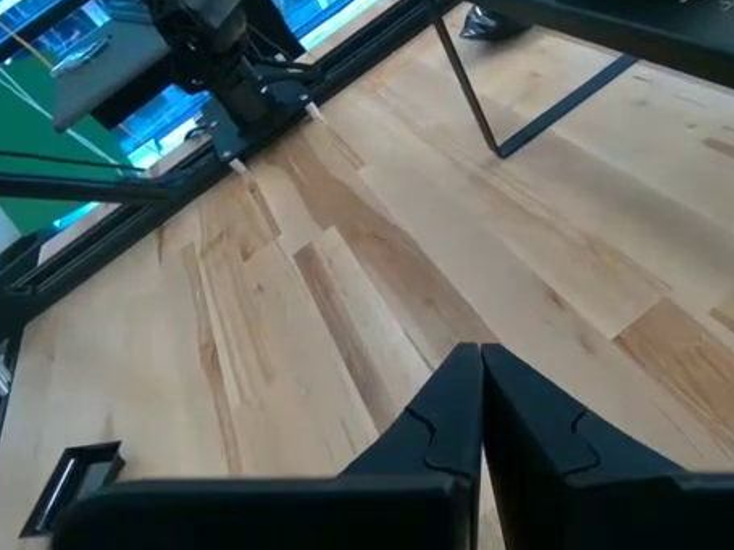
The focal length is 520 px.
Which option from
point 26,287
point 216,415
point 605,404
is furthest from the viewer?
point 26,287

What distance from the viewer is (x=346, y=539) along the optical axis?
36 mm

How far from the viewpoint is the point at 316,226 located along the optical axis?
469mm

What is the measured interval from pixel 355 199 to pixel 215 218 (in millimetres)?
188

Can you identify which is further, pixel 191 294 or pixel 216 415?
pixel 191 294

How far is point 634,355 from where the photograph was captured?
0.815 feet

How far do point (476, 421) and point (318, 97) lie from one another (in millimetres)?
600

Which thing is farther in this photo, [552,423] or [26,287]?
[26,287]

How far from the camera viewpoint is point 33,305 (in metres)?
0.643

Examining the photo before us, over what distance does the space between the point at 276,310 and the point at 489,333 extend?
0.613 feet

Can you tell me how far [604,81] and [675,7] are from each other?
0.855 ft

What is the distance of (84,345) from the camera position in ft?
1.792

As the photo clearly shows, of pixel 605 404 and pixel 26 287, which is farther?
pixel 26 287

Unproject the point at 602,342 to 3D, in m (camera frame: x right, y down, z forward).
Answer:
(0.124, 0.036, 0.262)

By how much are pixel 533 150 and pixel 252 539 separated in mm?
387

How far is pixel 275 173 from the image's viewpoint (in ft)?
1.879

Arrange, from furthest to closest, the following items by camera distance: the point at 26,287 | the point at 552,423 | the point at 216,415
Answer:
the point at 26,287 → the point at 216,415 → the point at 552,423

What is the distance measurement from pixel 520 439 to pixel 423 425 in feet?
0.046

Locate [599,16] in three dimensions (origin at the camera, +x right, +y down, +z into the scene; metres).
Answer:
(0.081, -0.090, 0.173)

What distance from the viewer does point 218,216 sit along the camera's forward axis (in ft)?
1.889

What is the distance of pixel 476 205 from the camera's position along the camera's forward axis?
37.8cm

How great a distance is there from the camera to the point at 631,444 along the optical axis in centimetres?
6.0

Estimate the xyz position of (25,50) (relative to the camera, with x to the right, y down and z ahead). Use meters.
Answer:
(-1.733, -1.148, 2.898)
